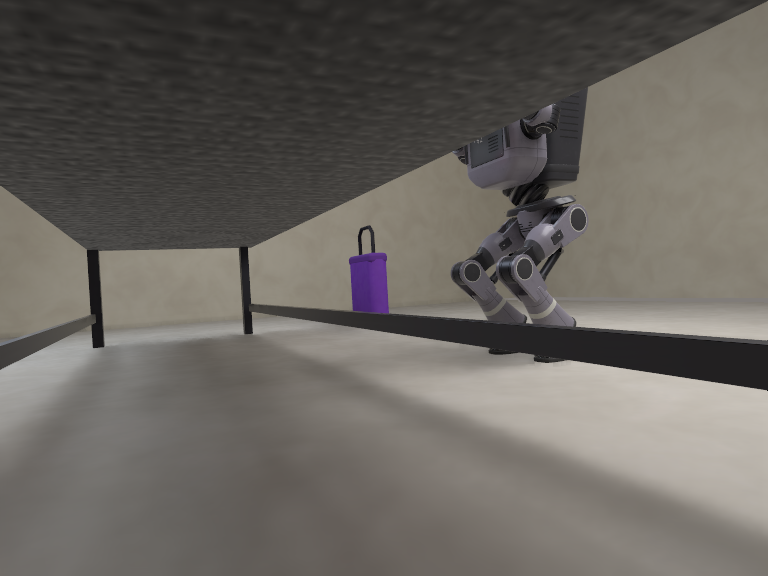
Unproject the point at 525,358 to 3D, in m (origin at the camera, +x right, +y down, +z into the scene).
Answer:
(0.589, 0.293, 2.111)

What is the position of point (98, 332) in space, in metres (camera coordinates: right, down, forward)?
(-2.033, 0.317, 3.611)

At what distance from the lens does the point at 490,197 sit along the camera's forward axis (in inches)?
309.22

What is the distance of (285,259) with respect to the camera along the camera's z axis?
21.298 feet

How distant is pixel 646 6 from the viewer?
2.250 ft

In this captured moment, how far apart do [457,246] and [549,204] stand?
5.556 m

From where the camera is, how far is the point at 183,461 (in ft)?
3.455

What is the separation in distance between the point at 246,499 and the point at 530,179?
166.9cm

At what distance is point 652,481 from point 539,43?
719 mm

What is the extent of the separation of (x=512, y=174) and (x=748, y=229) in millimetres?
4248

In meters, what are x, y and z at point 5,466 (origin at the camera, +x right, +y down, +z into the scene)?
(-0.810, 0.382, 1.085)

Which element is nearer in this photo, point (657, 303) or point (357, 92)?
point (357, 92)

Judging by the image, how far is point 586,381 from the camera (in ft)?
5.260

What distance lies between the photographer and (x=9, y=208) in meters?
5.279

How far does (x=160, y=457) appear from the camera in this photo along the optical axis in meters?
1.087

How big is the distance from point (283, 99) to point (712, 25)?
27.71 inches

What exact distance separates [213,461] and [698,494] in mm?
872

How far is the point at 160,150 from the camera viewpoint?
123.7 cm

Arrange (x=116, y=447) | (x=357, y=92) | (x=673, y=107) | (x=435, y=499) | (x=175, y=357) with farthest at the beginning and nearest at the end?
(x=673, y=107) → (x=175, y=357) → (x=116, y=447) → (x=357, y=92) → (x=435, y=499)

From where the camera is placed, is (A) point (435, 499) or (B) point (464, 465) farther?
(B) point (464, 465)

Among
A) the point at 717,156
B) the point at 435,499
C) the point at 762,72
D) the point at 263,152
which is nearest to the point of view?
the point at 435,499

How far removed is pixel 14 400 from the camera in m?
1.820
